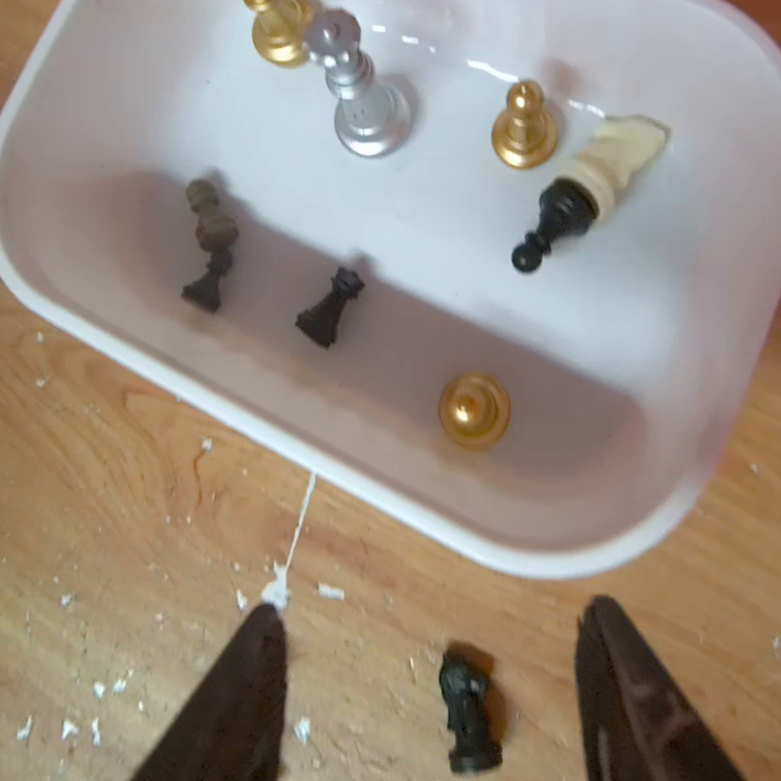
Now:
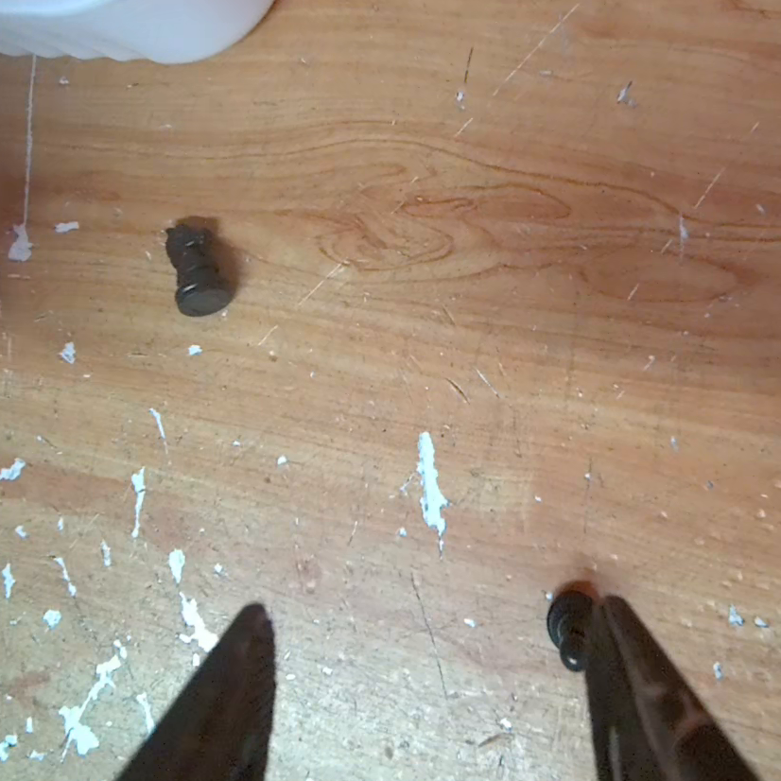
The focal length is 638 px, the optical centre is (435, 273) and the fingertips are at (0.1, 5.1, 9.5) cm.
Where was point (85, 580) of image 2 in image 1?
out of view
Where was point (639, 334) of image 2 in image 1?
out of view
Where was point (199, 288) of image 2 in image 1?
[474, 751]
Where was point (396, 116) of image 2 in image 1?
[706, 634]
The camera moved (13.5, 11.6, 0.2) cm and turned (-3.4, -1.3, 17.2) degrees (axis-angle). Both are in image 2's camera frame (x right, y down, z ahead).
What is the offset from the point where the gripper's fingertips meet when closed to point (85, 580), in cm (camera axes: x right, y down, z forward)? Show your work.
Match in image 1: out of view, so can't triangulate
Estimated depth ≈ 22.0 cm
Right of the camera ≈ -12.1 cm
Down from the camera ≈ 9.9 cm
From the fingertips = (right, down, depth) - fingertips = (-12.1, 9.9, 22.0) - (0.1, 5.1, 9.5) = (-12.2, 4.8, 12.5) cm
Would the fingertips close on that exact spot? no
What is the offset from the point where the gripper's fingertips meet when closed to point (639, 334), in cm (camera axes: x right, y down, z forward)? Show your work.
Match in image 1: out of view, so can't triangulate
Estimated depth ≈ 19.0 cm
Right of the camera = (x - centre x) · depth / focal length = (639 - 435) · 19.0 / 638 = 6.1 cm
Down from the camera = (y - centre y) · depth / focal length = (334 - 273) · 19.0 / 638 = 1.8 cm
From the fingertips = (right, down, depth) - fingertips = (6.1, 1.8, 19.0) - (0.1, 5.1, 9.5) = (6.0, -3.3, 9.5) cm
Would the fingertips close on that exact spot? no
